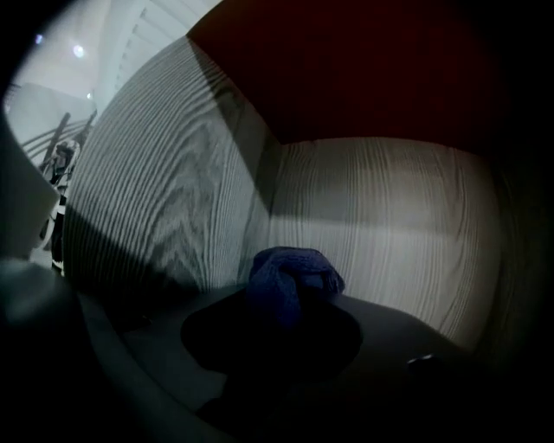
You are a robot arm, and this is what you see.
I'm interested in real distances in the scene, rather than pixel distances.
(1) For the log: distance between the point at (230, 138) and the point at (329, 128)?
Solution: Approximately 8.9 centimetres.
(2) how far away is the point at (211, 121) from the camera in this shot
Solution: I'd estimate 6.4 centimetres.
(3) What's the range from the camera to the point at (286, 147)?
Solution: Close to 13.8 centimetres.
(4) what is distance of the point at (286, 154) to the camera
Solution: Roughly 13.6 centimetres.
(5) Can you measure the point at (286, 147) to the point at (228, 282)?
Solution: 14.6 centimetres or so.
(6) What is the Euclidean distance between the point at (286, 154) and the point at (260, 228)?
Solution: About 8.7 centimetres.
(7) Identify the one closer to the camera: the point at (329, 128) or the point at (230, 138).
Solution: Going with the point at (230, 138).
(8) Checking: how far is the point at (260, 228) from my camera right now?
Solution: The point at (260, 228) sits about 12.1 centimetres away.
